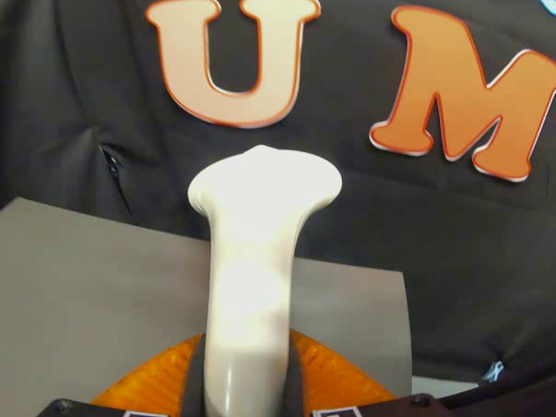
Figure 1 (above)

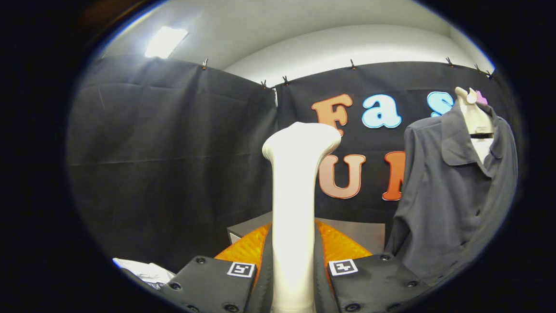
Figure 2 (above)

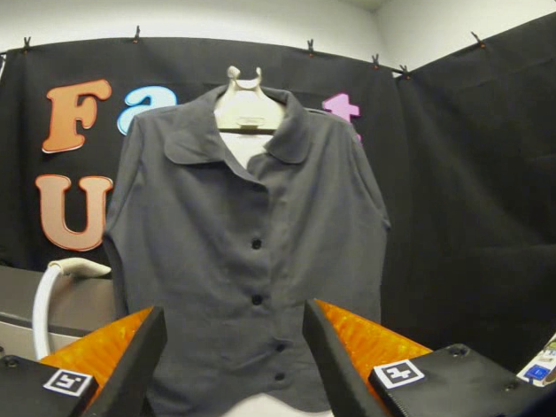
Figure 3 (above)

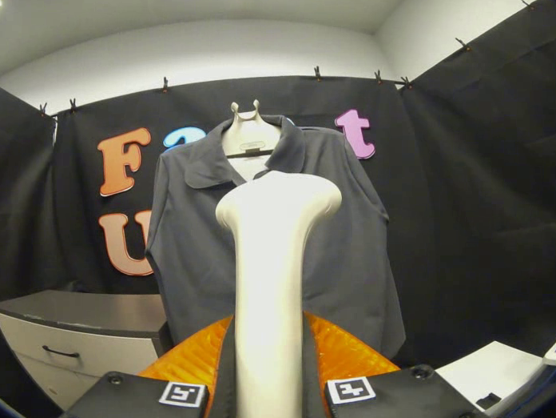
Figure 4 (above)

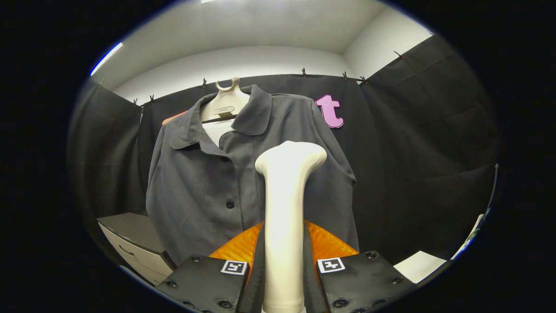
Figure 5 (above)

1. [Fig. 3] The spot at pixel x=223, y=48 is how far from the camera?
109.4 centimetres
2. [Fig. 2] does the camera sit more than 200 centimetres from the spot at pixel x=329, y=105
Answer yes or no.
No
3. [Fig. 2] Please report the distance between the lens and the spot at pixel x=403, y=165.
64.4 centimetres
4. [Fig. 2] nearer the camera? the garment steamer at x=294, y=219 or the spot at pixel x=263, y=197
The garment steamer at x=294, y=219
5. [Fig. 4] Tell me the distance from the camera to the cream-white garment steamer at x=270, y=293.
11.9 centimetres
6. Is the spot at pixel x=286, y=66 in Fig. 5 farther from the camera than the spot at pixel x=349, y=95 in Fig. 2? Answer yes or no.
Yes
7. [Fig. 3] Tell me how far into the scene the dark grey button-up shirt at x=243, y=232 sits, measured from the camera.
42.2 centimetres
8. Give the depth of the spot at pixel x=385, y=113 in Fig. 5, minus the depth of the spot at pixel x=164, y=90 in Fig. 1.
39.0 centimetres
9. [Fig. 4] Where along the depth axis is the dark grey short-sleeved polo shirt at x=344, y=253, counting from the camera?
47.0 centimetres
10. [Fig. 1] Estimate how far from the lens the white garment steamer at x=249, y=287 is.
12.7 centimetres
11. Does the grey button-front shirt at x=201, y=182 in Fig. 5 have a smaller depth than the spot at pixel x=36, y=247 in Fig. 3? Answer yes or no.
Yes
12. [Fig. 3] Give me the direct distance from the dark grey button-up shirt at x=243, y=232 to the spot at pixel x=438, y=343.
121.6 centimetres
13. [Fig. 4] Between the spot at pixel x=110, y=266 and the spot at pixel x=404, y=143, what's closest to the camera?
The spot at pixel x=110, y=266
